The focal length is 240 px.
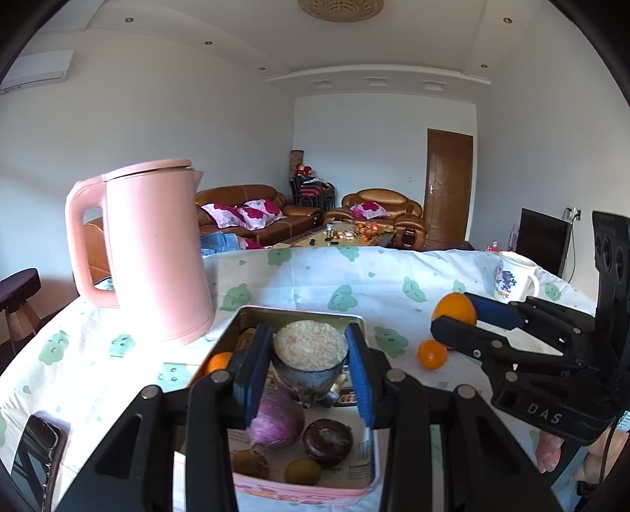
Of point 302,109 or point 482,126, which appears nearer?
point 482,126

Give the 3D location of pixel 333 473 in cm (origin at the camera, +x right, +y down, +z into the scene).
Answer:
(1.9, 15.6, 13.4)

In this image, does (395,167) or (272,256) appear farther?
(395,167)

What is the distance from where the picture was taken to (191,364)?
0.241 metres

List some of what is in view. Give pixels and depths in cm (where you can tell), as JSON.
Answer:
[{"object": "purple fruit", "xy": [276, 422], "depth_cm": 14.3}, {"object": "tall pink kettle", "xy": [153, 252], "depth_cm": 22.9}, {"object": "dark phone", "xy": [35, 449]}, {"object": "open metal tin", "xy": [296, 315]}, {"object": "dark round fruit", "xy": [329, 437], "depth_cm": 14.6}, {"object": "dark halved fruit", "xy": [311, 351], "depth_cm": 10.5}]

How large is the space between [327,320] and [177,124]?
2941 millimetres

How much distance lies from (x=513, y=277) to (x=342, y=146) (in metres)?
4.377

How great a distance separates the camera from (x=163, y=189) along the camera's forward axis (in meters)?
0.218

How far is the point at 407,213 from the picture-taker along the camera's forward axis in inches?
139.17

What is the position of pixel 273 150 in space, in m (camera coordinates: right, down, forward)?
(-0.625, -2.115, 3.877)

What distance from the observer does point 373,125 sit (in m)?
3.715

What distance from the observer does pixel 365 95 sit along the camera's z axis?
139.95 inches

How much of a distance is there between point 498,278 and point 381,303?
0.284m

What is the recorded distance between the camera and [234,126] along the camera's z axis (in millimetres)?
2922

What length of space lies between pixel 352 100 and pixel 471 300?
4824 millimetres

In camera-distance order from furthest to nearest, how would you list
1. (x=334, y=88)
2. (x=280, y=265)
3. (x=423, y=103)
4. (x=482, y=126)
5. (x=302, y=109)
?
(x=302, y=109), (x=334, y=88), (x=423, y=103), (x=482, y=126), (x=280, y=265)

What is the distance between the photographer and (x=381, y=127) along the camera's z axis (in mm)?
3666

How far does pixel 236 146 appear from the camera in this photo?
3.067 metres
